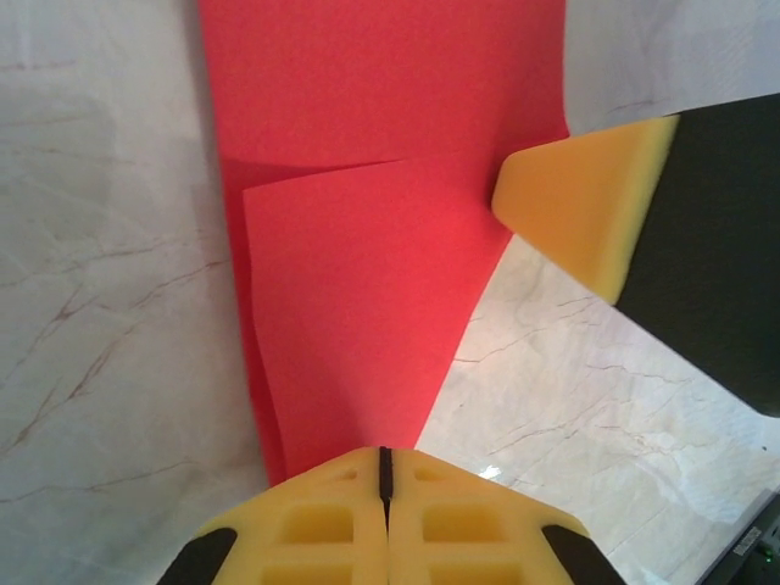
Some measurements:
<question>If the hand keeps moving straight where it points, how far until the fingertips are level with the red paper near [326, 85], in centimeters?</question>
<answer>2.5 centimeters</answer>
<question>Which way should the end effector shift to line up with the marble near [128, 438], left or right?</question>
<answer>left</answer>
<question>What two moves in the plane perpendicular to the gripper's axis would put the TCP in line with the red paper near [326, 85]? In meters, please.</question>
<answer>left by 0.011 meters, up by 0.068 meters</answer>
